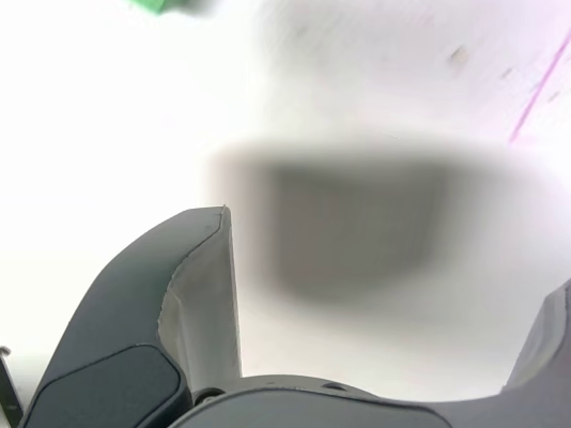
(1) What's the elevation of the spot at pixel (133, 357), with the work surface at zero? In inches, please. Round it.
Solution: It's 6 inches up.
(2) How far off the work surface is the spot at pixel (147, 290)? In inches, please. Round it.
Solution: Its height is 5 inches.
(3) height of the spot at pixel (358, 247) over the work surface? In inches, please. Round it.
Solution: Its height is 0 inches.
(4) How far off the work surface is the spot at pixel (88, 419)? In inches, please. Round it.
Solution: It's 6 inches up.
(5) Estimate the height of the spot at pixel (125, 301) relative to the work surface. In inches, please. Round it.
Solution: Its height is 5 inches.
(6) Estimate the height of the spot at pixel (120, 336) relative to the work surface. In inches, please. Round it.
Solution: It's 5 inches up.
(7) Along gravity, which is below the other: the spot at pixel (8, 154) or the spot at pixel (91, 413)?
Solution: The spot at pixel (8, 154) is lower.
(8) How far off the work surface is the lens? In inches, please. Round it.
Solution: The camera is at 7 inches.
